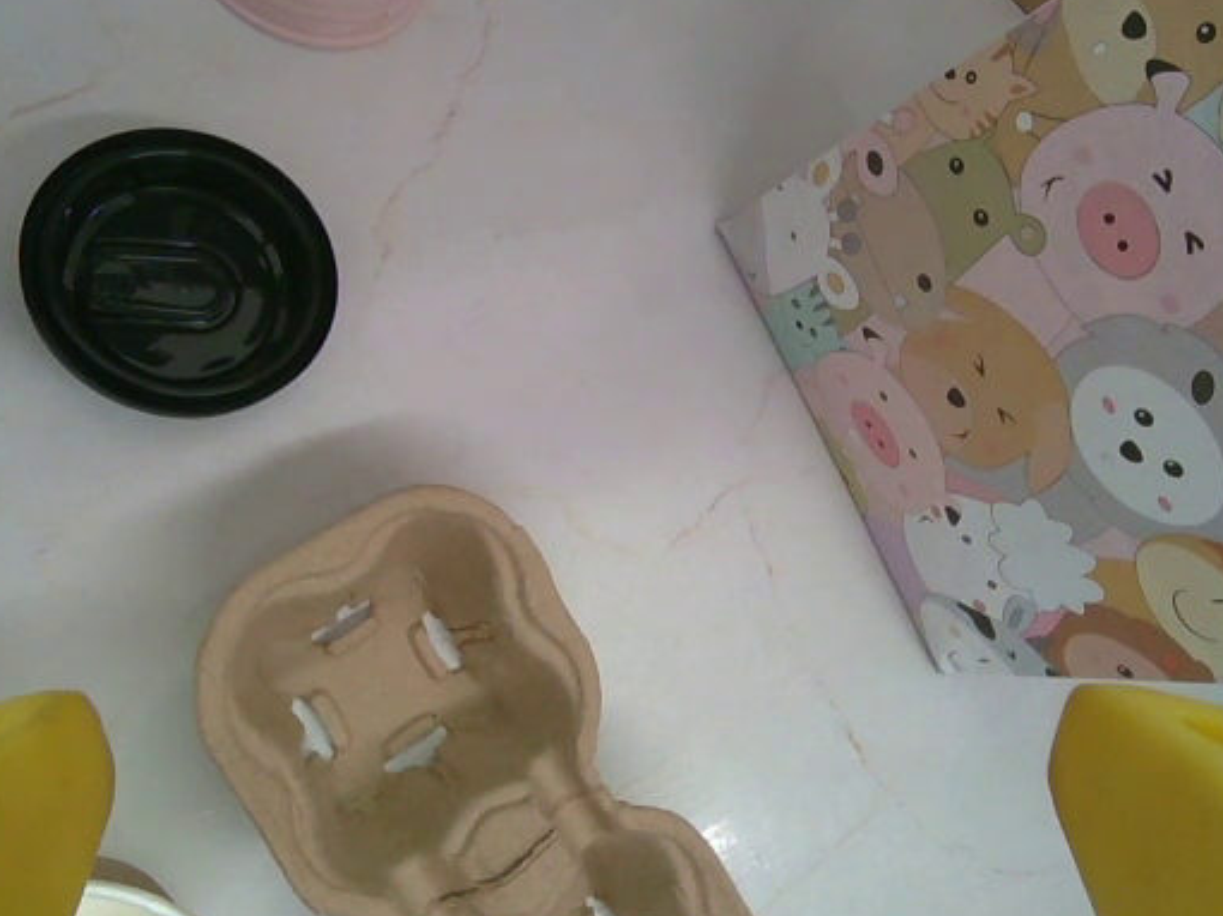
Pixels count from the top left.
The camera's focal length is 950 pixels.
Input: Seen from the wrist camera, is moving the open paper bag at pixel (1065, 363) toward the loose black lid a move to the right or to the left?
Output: left
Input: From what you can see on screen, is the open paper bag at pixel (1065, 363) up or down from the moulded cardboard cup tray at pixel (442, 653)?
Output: up
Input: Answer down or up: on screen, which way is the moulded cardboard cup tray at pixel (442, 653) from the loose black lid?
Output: down
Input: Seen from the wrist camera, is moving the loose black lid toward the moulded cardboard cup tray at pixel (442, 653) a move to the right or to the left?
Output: right
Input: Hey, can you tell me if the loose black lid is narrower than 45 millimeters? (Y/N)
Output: N
